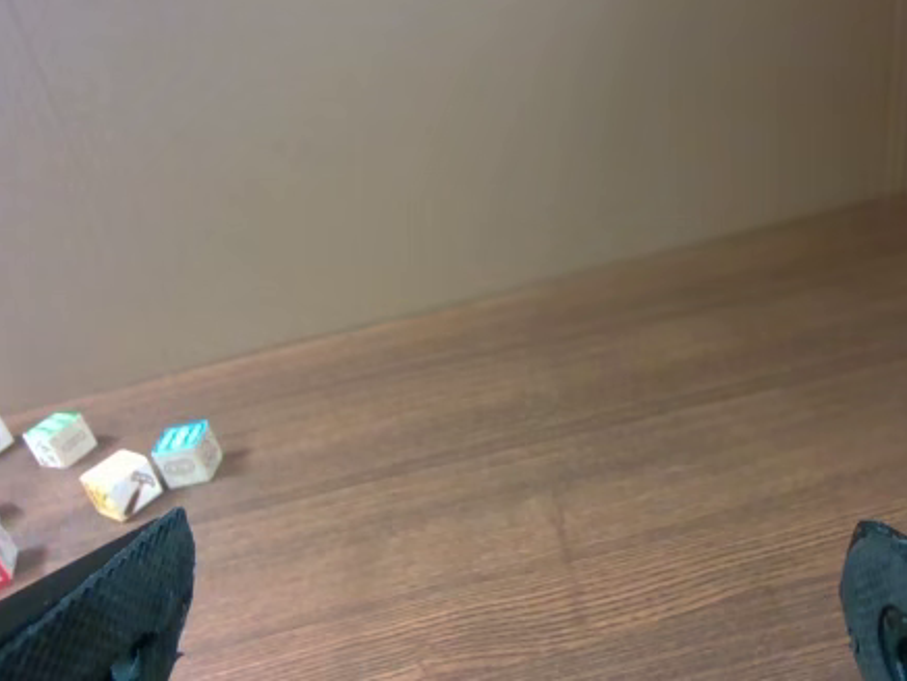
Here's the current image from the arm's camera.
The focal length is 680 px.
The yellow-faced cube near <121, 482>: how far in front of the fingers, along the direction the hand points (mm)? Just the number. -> 266
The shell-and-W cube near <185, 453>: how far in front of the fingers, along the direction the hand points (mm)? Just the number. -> 288
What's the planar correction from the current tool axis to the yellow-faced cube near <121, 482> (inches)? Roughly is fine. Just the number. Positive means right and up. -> -10, -8
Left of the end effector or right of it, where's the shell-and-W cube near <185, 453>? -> left
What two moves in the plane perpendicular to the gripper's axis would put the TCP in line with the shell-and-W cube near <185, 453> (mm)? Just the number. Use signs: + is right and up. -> -222, -201
